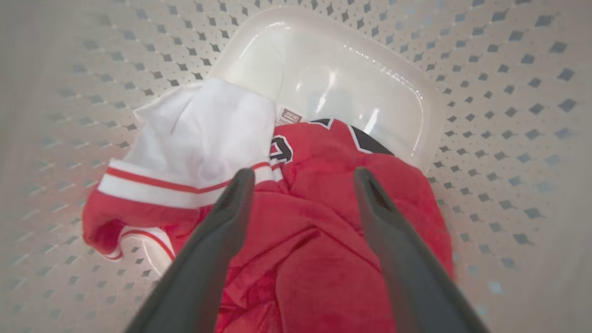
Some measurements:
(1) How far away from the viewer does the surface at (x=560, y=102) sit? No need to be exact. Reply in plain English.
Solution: About 9 centimeters from the camera.
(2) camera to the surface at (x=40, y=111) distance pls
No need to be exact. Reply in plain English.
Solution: Looks like 13 centimeters.
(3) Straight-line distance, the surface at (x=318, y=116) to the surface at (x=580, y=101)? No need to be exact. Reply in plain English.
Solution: About 15 centimeters apart.
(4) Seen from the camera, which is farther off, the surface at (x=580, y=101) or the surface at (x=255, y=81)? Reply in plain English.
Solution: The surface at (x=255, y=81) is further away.
